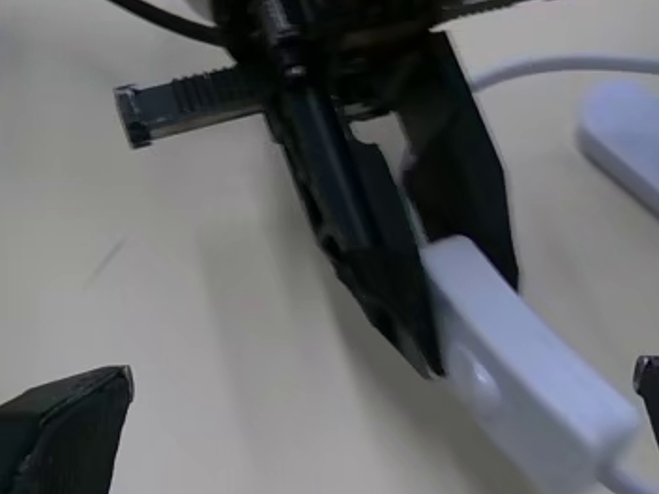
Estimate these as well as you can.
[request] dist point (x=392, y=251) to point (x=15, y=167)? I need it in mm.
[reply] around 172 mm
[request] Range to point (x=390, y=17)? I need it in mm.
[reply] around 157 mm
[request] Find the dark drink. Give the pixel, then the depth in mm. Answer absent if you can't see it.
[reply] absent
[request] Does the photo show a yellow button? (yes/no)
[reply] no
